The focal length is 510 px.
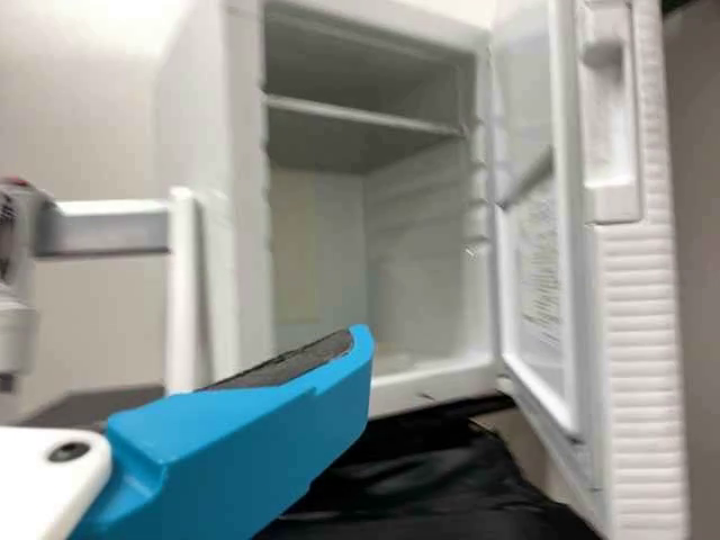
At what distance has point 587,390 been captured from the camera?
0.297 meters

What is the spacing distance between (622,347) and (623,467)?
0.207ft

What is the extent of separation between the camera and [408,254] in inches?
27.81

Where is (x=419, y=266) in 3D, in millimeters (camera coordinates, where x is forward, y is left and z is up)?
(685, -80, 5)

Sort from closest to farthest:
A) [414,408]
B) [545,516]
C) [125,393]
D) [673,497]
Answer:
[673,497]
[545,516]
[414,408]
[125,393]

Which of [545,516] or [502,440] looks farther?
[502,440]

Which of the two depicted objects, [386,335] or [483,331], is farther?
[386,335]

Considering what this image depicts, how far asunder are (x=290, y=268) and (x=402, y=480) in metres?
0.363

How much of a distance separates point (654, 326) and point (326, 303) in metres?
0.541

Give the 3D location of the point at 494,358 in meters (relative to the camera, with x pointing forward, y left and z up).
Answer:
(0.559, -0.148, -0.098)

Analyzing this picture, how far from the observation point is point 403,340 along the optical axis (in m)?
0.712

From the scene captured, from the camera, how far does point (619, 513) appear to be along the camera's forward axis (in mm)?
268

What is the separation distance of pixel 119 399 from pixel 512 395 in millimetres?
696

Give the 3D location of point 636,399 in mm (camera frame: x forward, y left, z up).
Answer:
(272, -147, -70)

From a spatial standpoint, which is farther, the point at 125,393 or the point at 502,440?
the point at 125,393

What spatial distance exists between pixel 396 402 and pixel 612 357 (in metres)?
0.255

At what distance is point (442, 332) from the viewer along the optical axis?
63.7 centimetres

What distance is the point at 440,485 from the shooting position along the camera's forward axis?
487 millimetres

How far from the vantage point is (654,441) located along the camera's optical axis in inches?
10.60

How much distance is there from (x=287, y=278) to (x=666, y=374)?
550mm

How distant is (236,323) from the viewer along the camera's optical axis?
42.7 cm

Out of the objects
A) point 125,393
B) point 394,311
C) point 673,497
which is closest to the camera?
point 673,497

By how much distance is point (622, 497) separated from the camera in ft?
0.880
